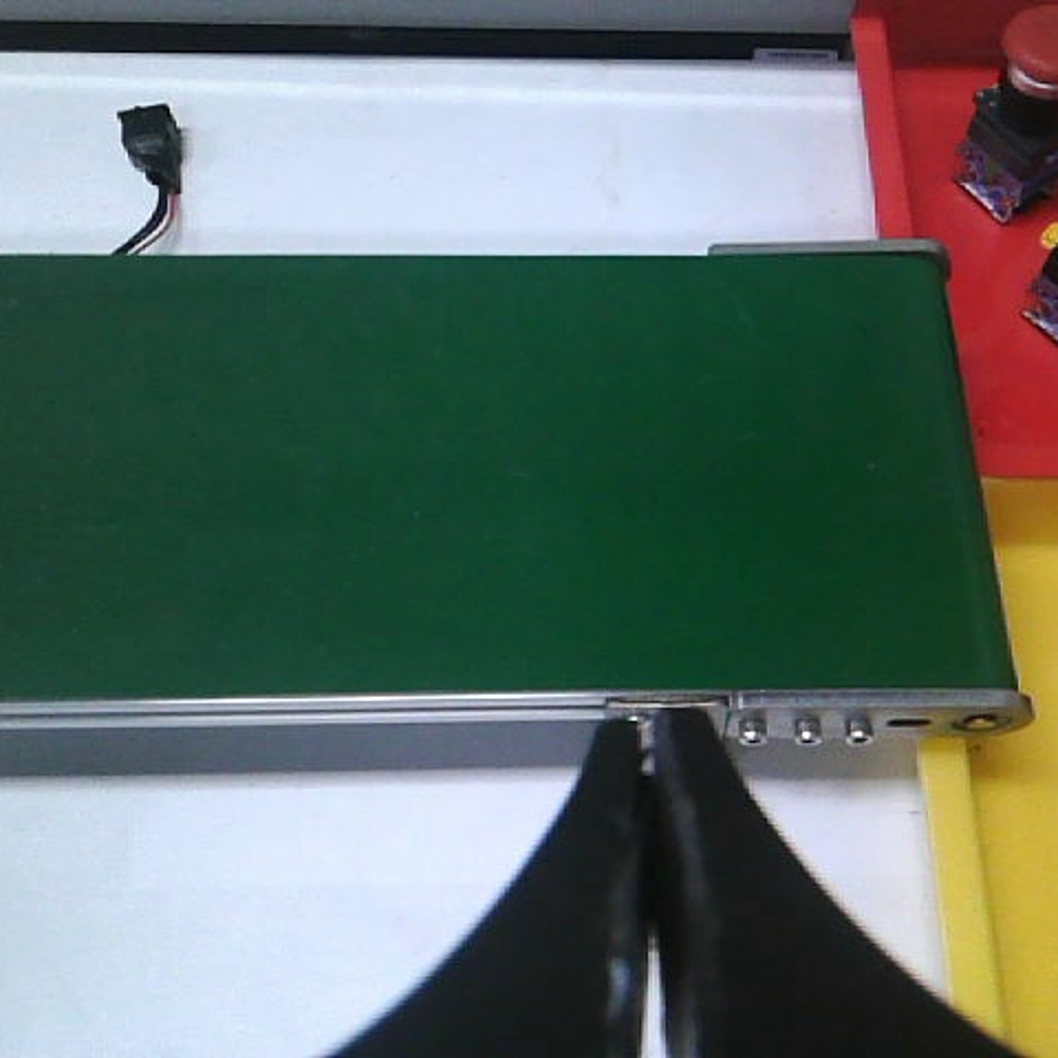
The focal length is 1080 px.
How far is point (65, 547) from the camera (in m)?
0.302
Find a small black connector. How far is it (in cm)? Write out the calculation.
Position in the image: (153, 142)
Endpoints: (146, 107), (159, 185)
Apparent size = √((159 − 146)² + (185 − 107)²) = 79 px
Real size ≈ 3.5 cm
Depth = focal length × real size ÷ apparent size = 1080 × 3.5 ÷ 79 = 47.8 cm
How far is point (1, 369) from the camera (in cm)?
32.9
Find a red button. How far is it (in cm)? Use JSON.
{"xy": [1054, 42], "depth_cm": 39.0}
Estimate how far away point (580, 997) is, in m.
0.066
